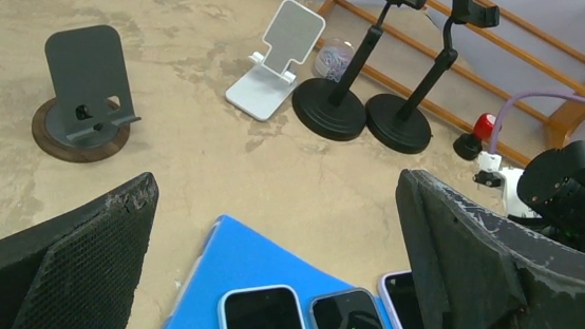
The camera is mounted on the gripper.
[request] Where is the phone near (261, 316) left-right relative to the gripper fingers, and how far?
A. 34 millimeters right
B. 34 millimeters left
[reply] B
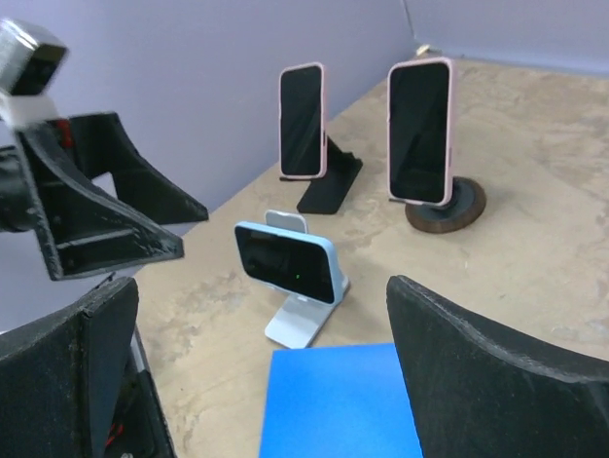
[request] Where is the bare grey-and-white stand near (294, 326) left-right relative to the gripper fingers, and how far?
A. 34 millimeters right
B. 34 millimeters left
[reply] A
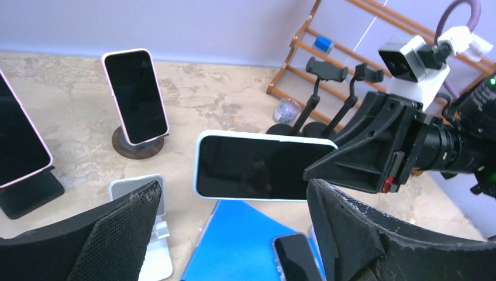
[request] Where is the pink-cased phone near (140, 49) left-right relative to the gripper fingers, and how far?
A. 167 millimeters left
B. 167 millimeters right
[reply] A
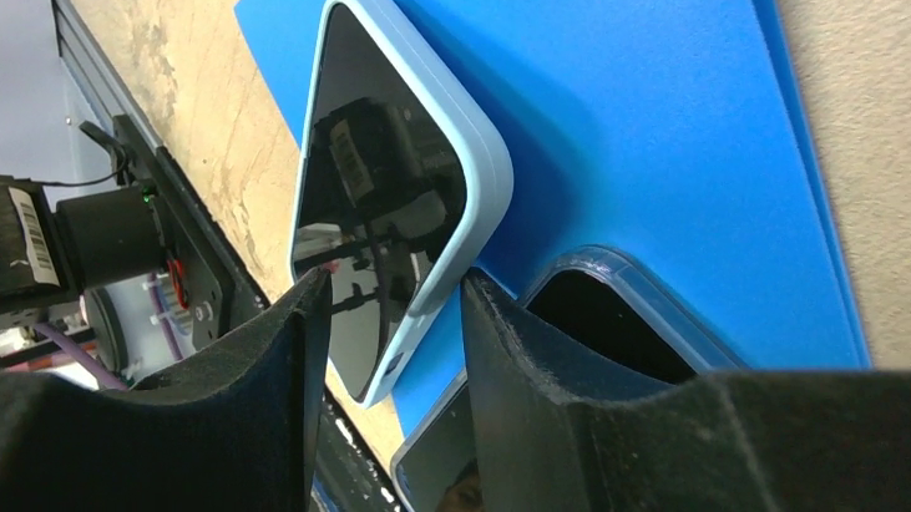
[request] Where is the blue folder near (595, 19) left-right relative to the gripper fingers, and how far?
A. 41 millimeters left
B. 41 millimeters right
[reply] B
